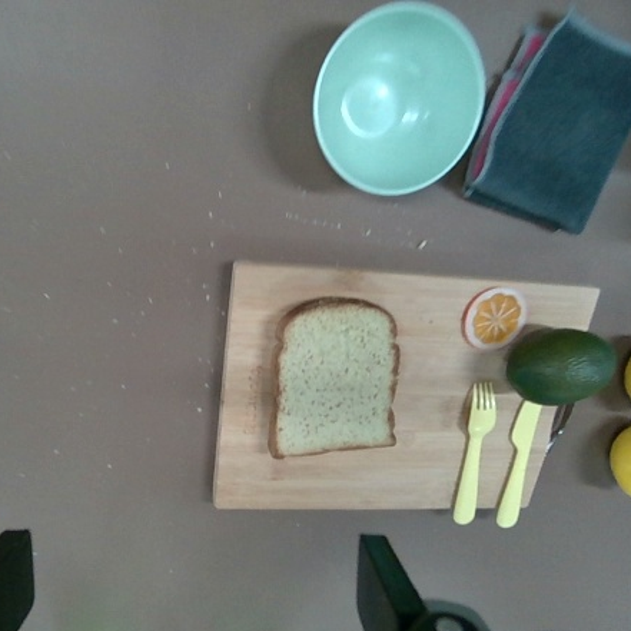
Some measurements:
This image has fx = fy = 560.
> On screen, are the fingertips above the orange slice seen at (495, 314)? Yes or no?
No
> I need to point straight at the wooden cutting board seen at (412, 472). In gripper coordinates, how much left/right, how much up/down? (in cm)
Right 18.6 cm, then down 10.8 cm
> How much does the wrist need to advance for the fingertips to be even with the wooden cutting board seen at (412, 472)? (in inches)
14.4 in
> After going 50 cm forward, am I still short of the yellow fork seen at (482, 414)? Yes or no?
No
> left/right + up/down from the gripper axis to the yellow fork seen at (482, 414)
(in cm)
Right 24.2 cm, then down 4.4 cm
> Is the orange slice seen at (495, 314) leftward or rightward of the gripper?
Right
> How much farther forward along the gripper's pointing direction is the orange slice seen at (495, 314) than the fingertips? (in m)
0.323 m
